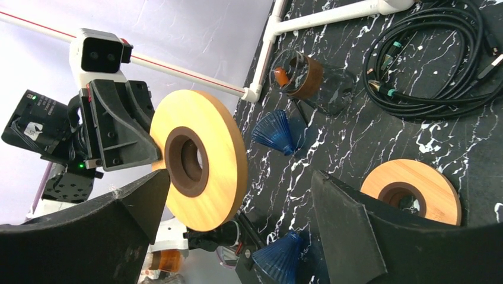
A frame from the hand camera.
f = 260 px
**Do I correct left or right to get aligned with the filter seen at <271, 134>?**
That's right.

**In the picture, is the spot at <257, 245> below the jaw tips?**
Yes.

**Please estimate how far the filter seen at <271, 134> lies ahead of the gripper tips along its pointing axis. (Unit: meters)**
Around 0.285m to go.

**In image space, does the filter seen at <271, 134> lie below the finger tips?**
No.

